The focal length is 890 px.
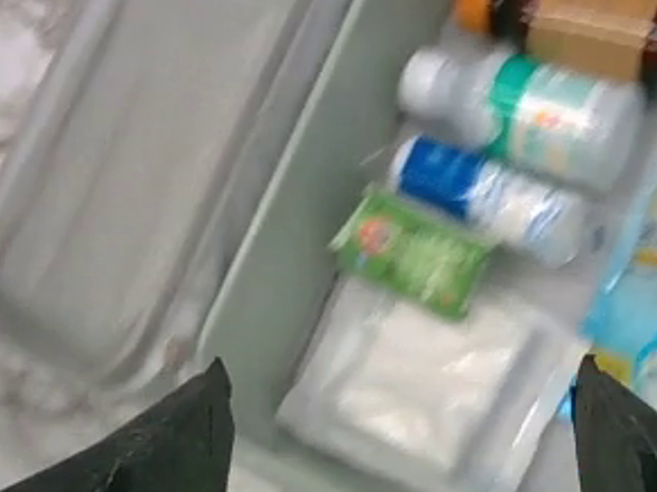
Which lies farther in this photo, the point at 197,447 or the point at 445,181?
the point at 445,181

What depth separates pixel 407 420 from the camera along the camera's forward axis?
36.0 centimetres

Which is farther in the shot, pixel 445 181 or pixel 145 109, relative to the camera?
pixel 145 109

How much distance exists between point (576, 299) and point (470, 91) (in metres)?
0.098

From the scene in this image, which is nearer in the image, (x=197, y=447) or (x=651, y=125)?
(x=197, y=447)

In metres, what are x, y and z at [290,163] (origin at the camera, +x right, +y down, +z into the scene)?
(-0.014, -0.032, 0.356)

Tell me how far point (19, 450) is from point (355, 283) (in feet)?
0.668

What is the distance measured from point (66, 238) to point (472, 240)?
183 millimetres

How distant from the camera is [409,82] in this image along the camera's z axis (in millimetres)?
385

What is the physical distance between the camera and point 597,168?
345 millimetres

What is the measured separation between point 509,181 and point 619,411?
254mm

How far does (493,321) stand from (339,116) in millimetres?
106

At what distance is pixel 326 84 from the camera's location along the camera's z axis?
1.174ft

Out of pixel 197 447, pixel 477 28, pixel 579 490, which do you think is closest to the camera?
pixel 197 447

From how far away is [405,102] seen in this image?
1.284 ft

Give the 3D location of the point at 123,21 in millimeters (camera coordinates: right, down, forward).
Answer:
(-101, -112, 460)

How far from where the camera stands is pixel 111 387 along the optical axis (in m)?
0.346

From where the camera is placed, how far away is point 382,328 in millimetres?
379

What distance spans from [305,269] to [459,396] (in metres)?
0.086

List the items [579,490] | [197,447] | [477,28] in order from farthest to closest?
[477,28], [579,490], [197,447]

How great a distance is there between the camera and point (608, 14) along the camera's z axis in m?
0.349

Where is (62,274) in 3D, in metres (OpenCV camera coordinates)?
(-0.114, 0.013, 0.401)

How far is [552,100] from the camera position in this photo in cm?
34.7
